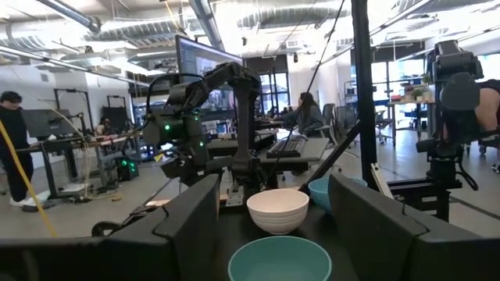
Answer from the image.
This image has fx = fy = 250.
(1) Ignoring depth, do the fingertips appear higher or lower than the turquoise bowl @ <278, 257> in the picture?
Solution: In the picture, the fingertips appear higher than the turquoise bowl @ <278, 257>.
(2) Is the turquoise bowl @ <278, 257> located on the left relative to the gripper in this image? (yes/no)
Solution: no
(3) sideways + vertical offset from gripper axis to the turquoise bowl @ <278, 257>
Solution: In gripper coordinates, pointing the fingers straight at the turquoise bowl @ <278, 257> calls for a shift of 35mm right and 279mm down.
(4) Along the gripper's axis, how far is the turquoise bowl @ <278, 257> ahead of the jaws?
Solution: The gripper's remaining advance to be level with the turquoise bowl @ <278, 257> is 244mm.
